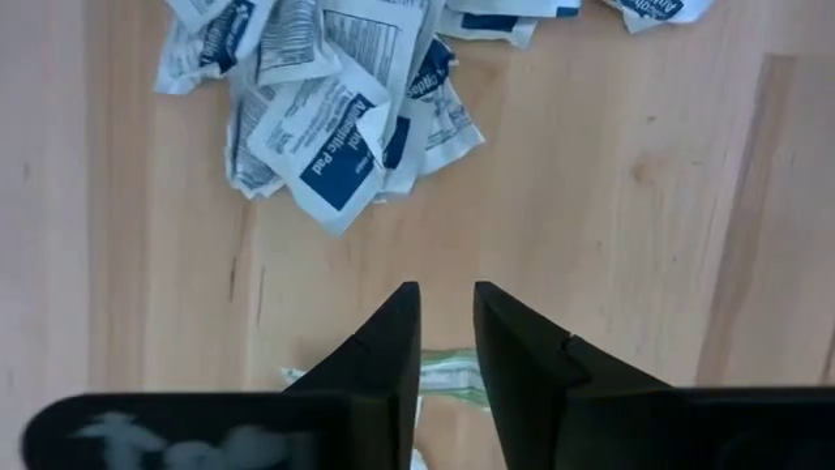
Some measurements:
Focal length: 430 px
- gripper-frame vertical shift to the pale green sachet at pixel [449, 374]: 53 mm down.
- the pale green sachet at pixel [449, 374] depth estimate: 165 mm.
